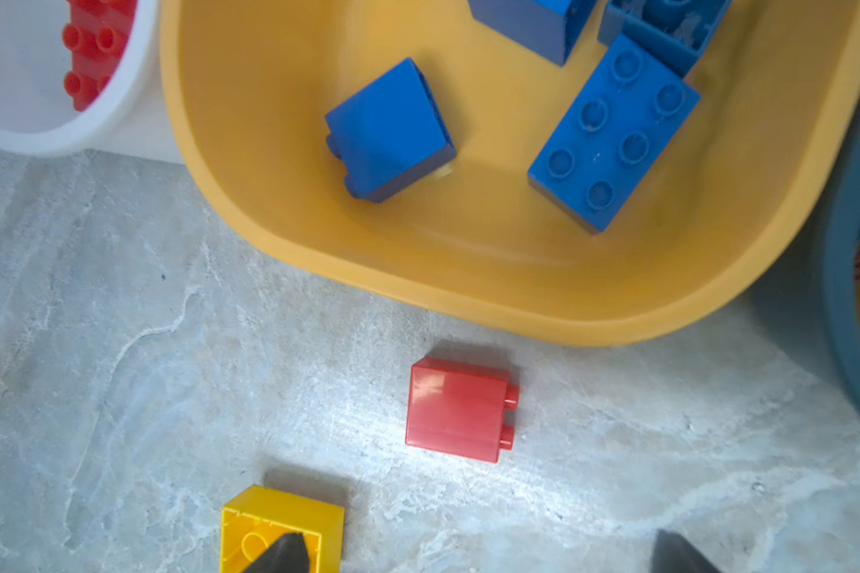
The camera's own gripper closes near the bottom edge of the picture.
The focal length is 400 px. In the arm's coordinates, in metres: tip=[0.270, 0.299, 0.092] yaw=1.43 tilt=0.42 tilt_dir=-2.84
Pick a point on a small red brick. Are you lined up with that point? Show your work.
Small red brick: pixel (460, 411)
Where the gripper would land: (509, 445)
Gap right in the picture ~ -0.019 m
Gap up in the picture ~ 0.013 m
Picture right, in the arm's axes = (cos(yaw), sin(yaw)) = (cos(1.43), sin(1.43)) = (0.140, 0.990)
Picture up, in the arm's axes = (-sin(yaw), cos(yaw)) = (-0.990, 0.140)
Move = gap right * picture right + gap up * picture up = -0.019 * (0.140, 0.990) + 0.013 * (-0.990, 0.140) = (-0.016, -0.017) m
Goal = tip + move = (0.270, 0.299) + (-0.016, -0.017) = (0.254, 0.282) m
Distance to move = sqrt((-0.016)**2 + (-0.017)**2) = 0.023 m
Lined up (within 0.02 m)? 0.023 >= 0.02, so no
